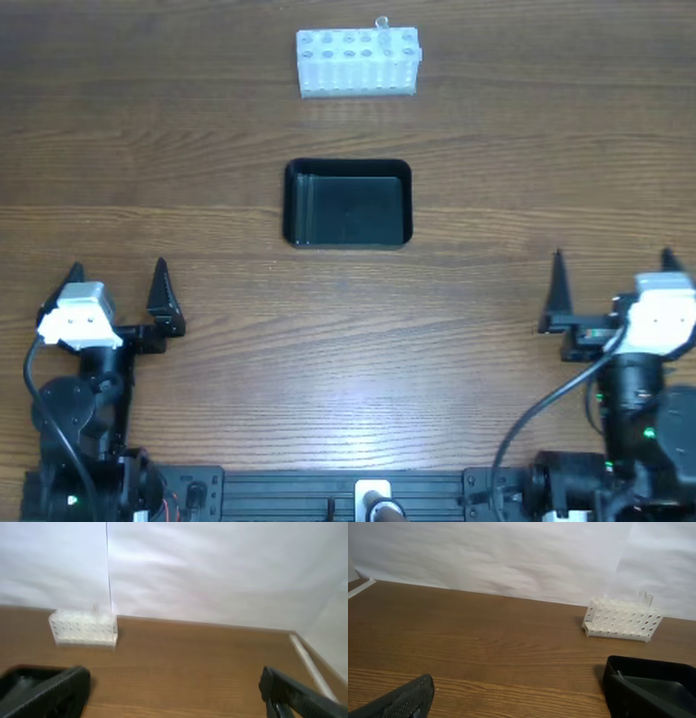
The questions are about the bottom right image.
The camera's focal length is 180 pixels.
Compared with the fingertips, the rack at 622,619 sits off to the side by 24.6 centimeters right.
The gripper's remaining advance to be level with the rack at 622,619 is 35.1 centimeters.
